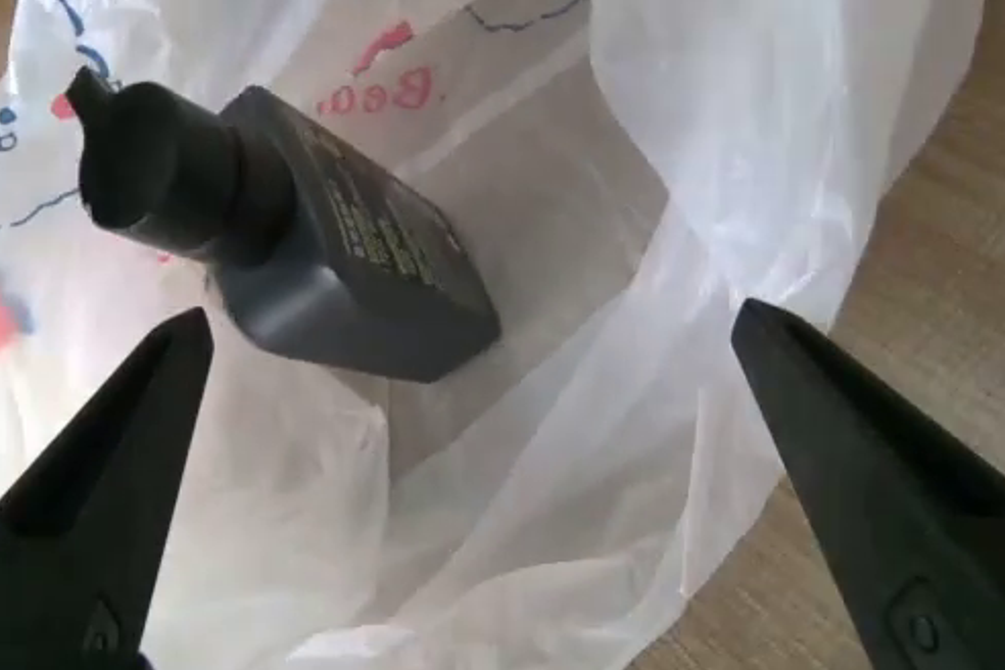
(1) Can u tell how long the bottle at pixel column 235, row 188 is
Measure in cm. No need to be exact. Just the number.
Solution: 13
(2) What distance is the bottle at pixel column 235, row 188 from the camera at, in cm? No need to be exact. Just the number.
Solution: 14
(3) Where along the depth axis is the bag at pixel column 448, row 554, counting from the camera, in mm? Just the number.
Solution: 204
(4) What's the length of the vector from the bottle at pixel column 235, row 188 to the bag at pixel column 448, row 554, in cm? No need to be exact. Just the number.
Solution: 12
